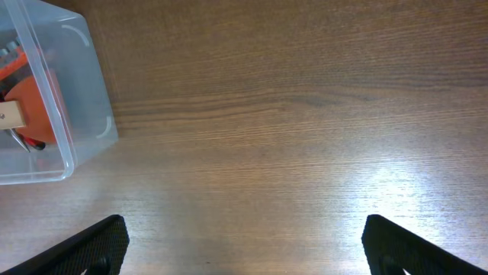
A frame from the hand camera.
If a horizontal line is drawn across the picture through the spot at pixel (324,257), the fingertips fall above it.
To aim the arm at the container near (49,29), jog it 19.2cm left and 6.7cm up.
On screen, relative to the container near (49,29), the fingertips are lower.
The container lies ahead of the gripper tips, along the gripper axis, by 19.2cm.
